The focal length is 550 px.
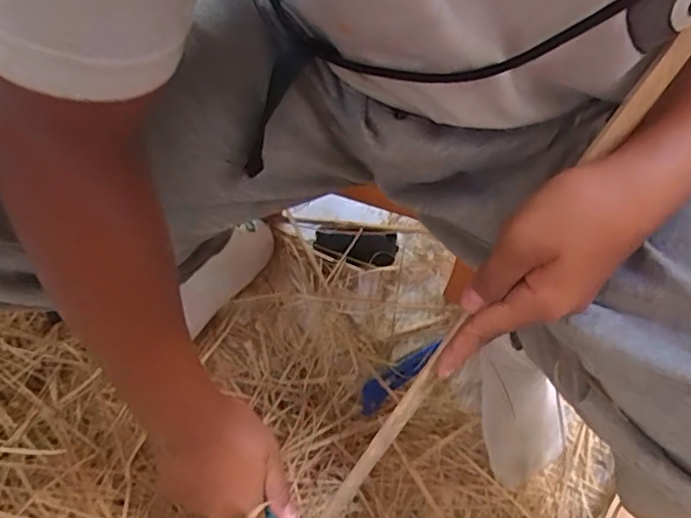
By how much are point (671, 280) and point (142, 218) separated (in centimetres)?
30.0

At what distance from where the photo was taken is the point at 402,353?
2.316 feet

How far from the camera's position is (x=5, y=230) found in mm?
303

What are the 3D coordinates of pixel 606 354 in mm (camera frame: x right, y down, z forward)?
(158, 58, 331)

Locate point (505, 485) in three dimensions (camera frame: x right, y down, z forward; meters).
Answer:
(0.191, 0.270, 0.654)

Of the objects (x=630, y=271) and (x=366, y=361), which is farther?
(x=366, y=361)

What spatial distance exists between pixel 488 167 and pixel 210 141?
0.201 meters

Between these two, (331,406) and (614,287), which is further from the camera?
(331,406)

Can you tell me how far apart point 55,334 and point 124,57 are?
1.783 feet

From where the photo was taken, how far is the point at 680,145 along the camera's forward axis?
11.44 inches

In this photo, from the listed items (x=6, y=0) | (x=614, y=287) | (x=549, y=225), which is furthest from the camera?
(x=614, y=287)

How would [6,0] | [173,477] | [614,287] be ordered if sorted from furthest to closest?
[173,477] → [614,287] → [6,0]

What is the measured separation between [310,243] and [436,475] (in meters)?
0.329

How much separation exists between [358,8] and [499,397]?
0.533 metres

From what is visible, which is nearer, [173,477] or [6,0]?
[6,0]

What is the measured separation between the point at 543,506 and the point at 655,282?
45.1 centimetres

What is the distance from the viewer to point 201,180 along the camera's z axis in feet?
1.243

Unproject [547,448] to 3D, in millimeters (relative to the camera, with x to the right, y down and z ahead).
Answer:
(240, 226, 653)

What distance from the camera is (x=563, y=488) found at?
0.666 m

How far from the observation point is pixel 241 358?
0.704 meters

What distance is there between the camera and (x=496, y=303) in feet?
1.107

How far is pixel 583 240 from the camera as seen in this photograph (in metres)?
0.296

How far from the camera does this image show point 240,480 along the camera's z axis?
16.89 inches
